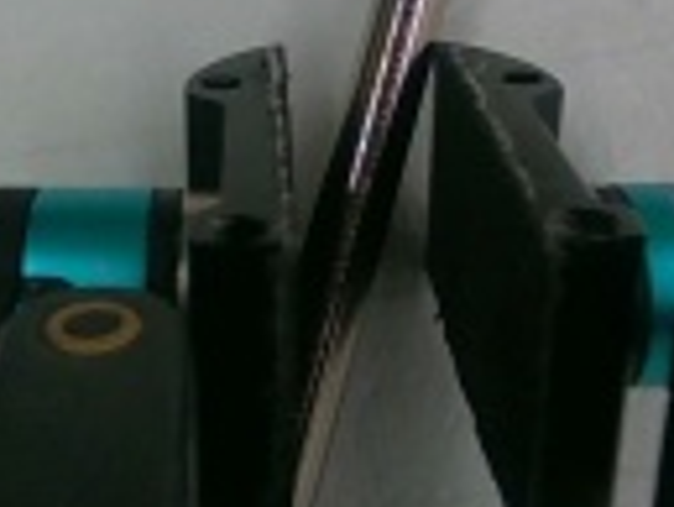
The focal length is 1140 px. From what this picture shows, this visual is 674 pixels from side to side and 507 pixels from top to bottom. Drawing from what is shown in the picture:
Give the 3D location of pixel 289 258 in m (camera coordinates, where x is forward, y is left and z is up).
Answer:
(0.072, 0.003, 0.000)

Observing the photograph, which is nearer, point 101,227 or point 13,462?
point 13,462

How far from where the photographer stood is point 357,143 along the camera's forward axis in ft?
0.31

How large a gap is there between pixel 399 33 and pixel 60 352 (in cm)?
4.6

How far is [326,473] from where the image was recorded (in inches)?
4.35

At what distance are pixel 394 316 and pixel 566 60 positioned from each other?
0.03 m

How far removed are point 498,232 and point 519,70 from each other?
0.67 inches

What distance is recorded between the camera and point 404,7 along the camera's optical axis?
9.6cm

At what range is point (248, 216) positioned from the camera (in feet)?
0.24

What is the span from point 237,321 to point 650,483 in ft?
0.15

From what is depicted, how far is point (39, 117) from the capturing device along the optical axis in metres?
0.12

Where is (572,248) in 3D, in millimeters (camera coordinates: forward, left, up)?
(70, -14, 0)

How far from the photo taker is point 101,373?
62mm

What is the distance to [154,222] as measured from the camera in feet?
0.25

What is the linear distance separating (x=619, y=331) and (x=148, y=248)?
3.0cm

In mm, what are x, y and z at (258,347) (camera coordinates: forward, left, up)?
(72, 5, -6)

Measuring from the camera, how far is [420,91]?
0.319 ft

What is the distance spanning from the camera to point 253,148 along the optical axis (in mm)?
80
